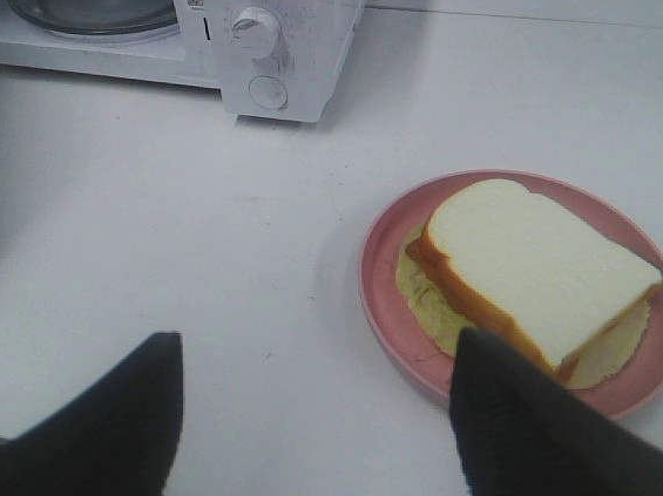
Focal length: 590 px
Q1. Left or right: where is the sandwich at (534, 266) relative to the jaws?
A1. right

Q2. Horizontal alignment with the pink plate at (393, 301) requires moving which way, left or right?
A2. right

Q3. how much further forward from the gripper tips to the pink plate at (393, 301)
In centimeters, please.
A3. 26.0

